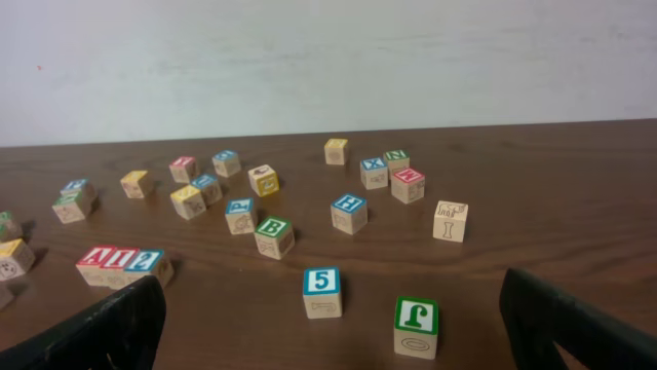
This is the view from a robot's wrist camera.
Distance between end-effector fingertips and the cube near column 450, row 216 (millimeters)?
roughly 266 mm
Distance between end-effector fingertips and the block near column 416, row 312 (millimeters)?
roughly 171 mm
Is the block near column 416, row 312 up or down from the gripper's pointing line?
down
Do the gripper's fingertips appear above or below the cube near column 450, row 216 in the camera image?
below
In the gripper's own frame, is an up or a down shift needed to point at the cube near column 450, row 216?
down
